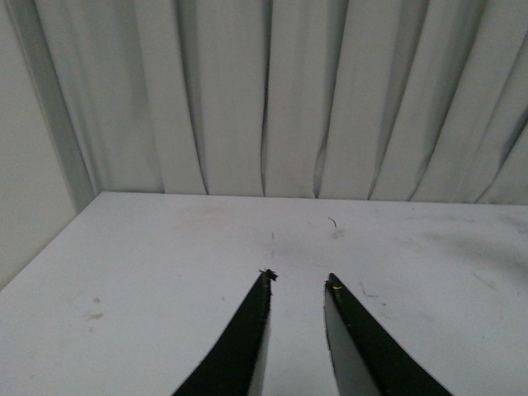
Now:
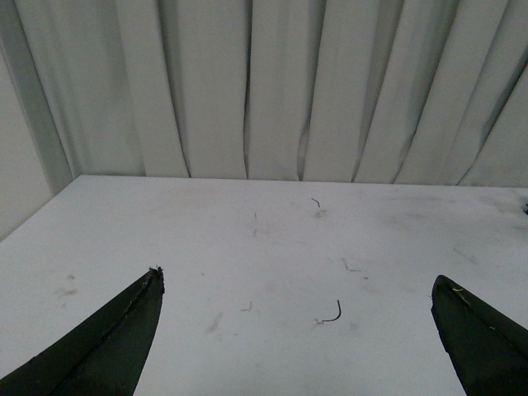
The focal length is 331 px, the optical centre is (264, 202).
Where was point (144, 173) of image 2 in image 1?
[163, 190]
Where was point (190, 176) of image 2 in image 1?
[207, 193]
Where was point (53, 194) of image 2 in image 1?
[76, 212]
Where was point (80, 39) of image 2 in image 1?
[104, 64]
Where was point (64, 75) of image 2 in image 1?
[88, 98]
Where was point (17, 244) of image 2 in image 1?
[45, 264]
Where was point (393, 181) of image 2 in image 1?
[409, 199]
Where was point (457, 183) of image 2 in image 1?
[475, 201]
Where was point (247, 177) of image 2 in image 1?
[264, 195]
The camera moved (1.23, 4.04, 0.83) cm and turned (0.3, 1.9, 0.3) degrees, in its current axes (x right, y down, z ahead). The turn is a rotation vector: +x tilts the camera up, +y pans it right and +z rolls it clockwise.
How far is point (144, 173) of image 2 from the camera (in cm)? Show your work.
Match in image 1: (163, 190)
Lens distortion: small
With the camera's turn undone = (163, 190) rotated by (-0.3, -1.9, -0.3) degrees = (151, 192)
Disparity in y = 192 - 173 = 19 px
Pixels from centre = 192 - 202 = -10 px
Depth = (focal length · move down - pixels from centre · move ahead) / disparity = (331 · 4.04 - (-10) · 0.83) / 19 = (1337.24 - (-8.3)) / 19 = 1345.54 / 19 = 70.8 cm
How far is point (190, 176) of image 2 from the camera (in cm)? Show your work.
Match in image 1: (207, 193)
Lens distortion: small
With the camera's turn undone = (207, 193) rotated by (-0.3, -1.9, -0.3) degrees = (196, 195)
Disparity in y = 195 - 176 = 19 px
Pixels from centre = 195 - 202 = -7 px
Depth = (focal length · move down - pixels from centre · move ahead) / disparity = (331 · 4.04 - (-7) · 0.83) / 19 = (1337.24 - (-5.81)) / 19 = 1343.05 / 19 = 70.7 cm
